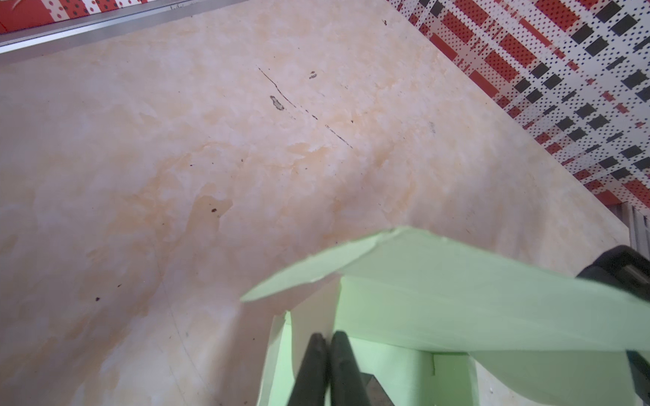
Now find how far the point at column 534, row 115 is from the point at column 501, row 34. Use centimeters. 17 centimeters.
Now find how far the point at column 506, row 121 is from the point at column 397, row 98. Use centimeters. 24 centimeters.
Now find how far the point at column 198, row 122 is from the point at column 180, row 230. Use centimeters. 11 centimeters.
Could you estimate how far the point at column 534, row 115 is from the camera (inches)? 20 inches.
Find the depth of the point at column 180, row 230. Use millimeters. 207 millimeters.
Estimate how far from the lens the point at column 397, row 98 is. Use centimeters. 38 centimeters.
